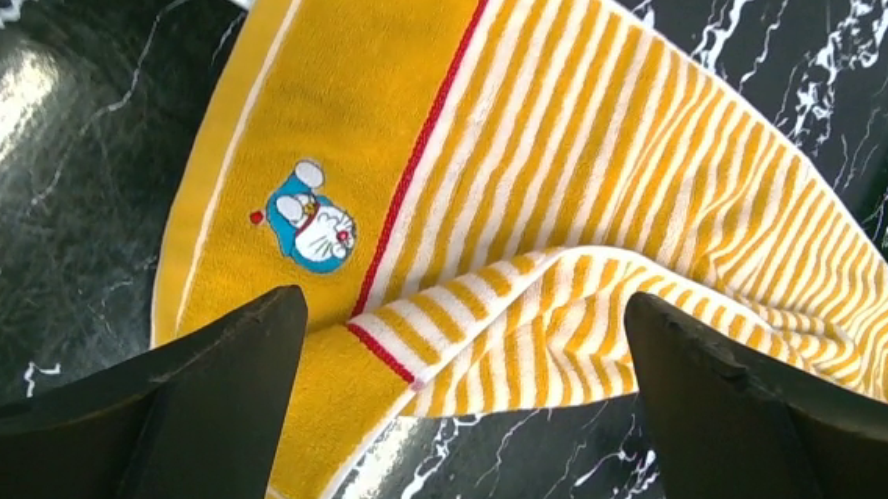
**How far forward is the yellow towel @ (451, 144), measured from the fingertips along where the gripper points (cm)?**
14.2 cm.

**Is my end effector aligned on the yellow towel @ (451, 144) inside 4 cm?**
No.

